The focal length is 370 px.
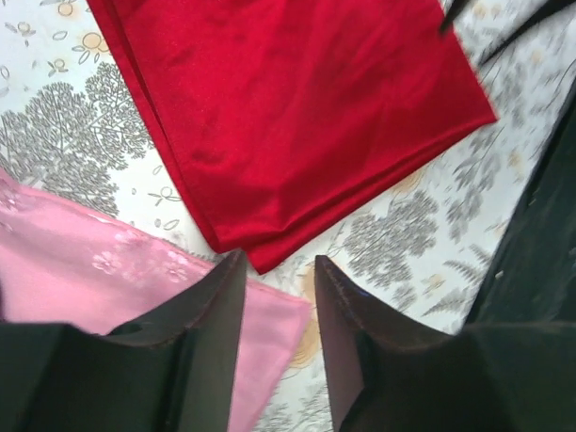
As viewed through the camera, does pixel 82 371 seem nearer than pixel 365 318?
Yes

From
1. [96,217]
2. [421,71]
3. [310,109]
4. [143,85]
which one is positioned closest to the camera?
[96,217]

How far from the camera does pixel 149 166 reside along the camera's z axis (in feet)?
0.753

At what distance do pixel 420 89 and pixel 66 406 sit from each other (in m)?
0.303

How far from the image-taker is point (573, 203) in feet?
1.067

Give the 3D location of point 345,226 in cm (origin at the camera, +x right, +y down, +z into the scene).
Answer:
(4.1, 0.7, 26.2)

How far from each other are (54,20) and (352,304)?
0.821 ft

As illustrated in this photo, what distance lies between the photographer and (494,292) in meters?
0.293

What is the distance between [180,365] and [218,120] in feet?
0.677

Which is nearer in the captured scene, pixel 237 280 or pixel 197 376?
pixel 197 376

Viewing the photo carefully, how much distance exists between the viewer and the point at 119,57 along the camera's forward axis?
0.230 meters

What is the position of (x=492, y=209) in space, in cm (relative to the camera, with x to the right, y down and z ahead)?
(16.6, -0.5, 29.9)

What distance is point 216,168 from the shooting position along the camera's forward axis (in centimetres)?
23.7

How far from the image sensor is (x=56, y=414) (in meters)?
0.031

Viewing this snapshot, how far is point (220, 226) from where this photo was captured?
0.233 metres

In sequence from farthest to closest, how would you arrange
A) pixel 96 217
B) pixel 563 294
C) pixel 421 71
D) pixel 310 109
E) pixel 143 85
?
pixel 563 294, pixel 421 71, pixel 310 109, pixel 143 85, pixel 96 217

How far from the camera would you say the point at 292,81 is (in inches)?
10.13

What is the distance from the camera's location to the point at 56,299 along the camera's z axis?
0.203 m

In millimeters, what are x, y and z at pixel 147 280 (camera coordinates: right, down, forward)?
(-81, 38, 212)

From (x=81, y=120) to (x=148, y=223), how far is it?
7.5 cm

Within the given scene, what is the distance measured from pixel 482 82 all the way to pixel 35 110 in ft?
1.080

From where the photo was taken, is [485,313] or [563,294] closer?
[485,313]
